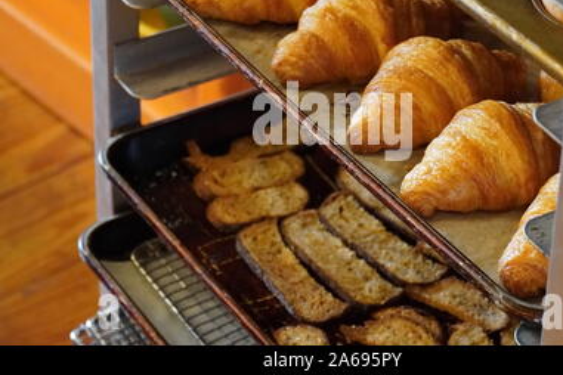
Give the depth of the oat bread slice located at [377, 242] relative to the camera. I need it in centimetres. Digits only.
=> 159
Estimate how far from the lens the baking tray located at [185, 210] is. I need it in centimetres. Digits only.
=> 162
Along the viewing direction, how far away is the stainless steel tray located at [152, 291], in centimetres? Digits only.
=> 162
What's the depth to the parchment paper, in centimetres? Digits only.
=> 131
